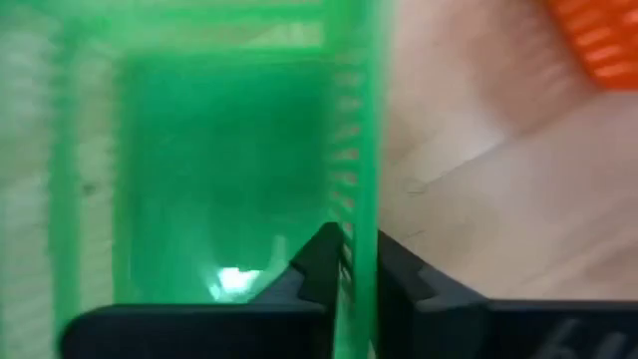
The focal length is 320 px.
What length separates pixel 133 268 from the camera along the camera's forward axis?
0.144 metres

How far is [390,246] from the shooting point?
8.3 cm

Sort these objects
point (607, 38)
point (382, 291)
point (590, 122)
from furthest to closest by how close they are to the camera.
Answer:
point (590, 122)
point (607, 38)
point (382, 291)

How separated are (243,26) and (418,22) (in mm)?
75

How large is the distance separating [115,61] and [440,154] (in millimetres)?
148

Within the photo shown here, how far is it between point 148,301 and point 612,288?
0.675ft

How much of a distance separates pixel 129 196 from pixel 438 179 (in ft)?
0.449

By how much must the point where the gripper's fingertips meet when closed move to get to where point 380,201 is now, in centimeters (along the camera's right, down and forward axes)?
(1.6, -1.0, 3.2)

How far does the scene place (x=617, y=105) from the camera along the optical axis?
0.136 metres

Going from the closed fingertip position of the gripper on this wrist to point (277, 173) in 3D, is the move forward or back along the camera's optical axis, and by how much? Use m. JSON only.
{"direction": "forward", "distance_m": 0.030}

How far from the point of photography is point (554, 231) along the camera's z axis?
5.50 inches

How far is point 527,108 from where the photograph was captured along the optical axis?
0.137 metres

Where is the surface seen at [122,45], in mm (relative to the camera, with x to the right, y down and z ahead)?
(-88, -60, 141)

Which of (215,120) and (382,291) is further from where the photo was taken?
(215,120)

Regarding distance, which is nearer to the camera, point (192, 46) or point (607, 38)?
point (607, 38)

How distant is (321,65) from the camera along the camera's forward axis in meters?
0.138

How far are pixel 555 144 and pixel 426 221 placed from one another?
65mm

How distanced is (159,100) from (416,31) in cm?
11.5

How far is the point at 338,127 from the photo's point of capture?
13.8 cm

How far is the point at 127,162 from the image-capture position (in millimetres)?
143

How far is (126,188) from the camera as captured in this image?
0.143 meters

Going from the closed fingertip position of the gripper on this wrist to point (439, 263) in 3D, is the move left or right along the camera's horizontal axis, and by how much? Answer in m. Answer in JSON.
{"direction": "right", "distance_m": 0.042}

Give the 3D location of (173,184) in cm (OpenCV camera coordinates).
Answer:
(-6.5, 0.1, 14.2)

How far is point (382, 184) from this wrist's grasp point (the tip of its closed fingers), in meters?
0.040

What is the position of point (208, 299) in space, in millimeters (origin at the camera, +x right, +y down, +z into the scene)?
(-50, 52, 143)

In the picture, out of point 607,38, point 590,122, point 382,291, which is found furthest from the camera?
point 590,122
